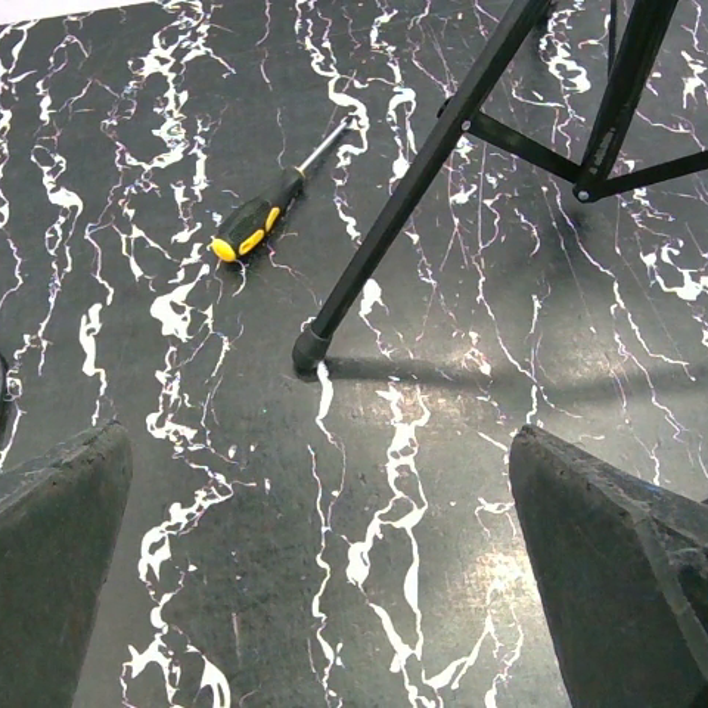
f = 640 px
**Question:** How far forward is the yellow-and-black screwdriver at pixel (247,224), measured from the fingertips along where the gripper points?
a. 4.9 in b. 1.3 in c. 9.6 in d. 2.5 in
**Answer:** c.

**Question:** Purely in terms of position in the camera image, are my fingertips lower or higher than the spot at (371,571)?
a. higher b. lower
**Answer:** a.

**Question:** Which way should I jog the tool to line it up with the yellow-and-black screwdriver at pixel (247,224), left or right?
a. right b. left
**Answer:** b.

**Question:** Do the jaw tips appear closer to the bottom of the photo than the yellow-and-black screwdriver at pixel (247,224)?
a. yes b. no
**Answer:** a.

